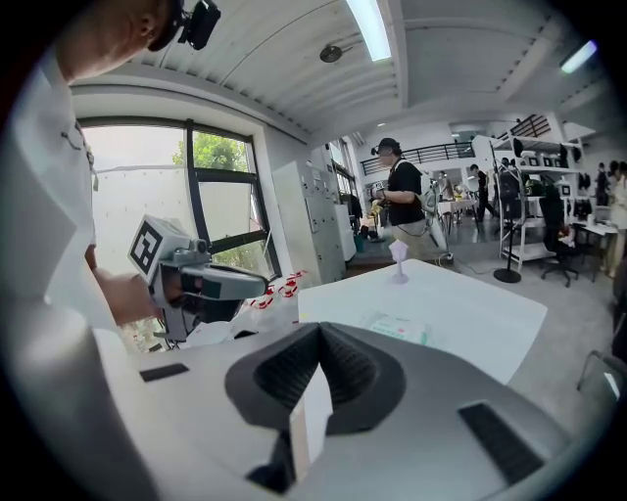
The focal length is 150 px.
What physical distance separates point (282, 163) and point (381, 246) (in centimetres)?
269.5

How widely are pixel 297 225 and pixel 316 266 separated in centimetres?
57.1

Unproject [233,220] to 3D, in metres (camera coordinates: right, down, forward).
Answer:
(-1.077, -0.346, 1.695)

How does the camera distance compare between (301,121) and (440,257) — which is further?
(301,121)

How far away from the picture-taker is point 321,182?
2.08 metres

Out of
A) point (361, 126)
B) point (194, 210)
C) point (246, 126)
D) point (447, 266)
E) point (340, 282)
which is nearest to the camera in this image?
point (340, 282)

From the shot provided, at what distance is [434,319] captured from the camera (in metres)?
0.34

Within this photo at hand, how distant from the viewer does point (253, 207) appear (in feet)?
6.43

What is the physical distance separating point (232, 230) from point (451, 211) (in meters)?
4.11

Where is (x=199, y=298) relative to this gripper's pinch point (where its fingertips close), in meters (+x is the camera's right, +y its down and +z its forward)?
(-0.157, 0.017, 0.057)

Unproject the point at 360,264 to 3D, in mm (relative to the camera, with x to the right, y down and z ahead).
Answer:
(734, 300, 2564)

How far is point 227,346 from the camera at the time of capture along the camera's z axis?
0.185ft

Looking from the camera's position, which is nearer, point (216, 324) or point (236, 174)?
point (216, 324)

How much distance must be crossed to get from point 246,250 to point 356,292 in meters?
1.66

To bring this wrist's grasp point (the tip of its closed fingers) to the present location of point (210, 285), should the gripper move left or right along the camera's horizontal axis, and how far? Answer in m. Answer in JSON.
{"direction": "left", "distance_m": 0.124}

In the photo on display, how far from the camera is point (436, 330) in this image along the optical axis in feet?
1.00

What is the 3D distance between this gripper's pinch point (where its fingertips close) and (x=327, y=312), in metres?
0.46

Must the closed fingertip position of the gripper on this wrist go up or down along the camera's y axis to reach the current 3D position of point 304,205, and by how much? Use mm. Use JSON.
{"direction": "up", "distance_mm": 549}

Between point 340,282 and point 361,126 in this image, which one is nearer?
point 340,282

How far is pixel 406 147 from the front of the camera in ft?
16.36

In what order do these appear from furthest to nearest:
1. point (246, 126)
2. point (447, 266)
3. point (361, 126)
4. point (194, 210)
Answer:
point (361, 126)
point (447, 266)
point (246, 126)
point (194, 210)

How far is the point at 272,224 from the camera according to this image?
79.49 inches

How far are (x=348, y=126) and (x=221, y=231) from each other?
8.789ft

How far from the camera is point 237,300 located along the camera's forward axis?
0.601ft

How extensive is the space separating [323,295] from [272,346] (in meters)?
0.62

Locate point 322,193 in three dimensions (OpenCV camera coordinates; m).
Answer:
(0.057, -0.798, 2.069)

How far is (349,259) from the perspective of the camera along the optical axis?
8.842 feet
